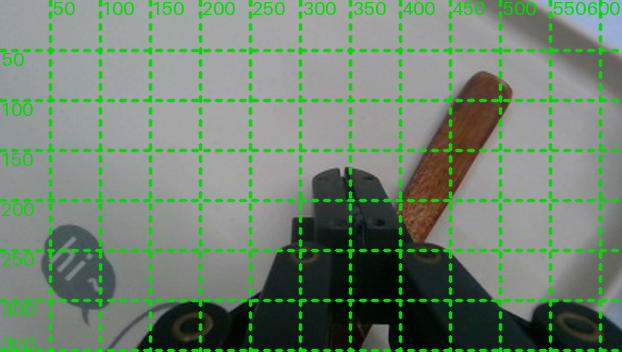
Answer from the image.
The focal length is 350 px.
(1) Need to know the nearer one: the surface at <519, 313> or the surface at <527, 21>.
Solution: the surface at <519, 313>
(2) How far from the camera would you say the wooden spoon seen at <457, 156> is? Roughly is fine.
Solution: about 12 centimeters
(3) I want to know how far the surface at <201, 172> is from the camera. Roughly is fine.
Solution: about 12 centimeters
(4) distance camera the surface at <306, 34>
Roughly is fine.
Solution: about 15 centimeters
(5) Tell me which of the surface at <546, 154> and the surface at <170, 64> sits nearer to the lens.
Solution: the surface at <546, 154>
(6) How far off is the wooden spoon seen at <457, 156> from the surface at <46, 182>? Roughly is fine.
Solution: about 15 centimeters
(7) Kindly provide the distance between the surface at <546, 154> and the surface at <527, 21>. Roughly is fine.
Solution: about 5 centimeters
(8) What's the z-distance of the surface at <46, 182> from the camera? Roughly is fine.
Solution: about 13 centimeters
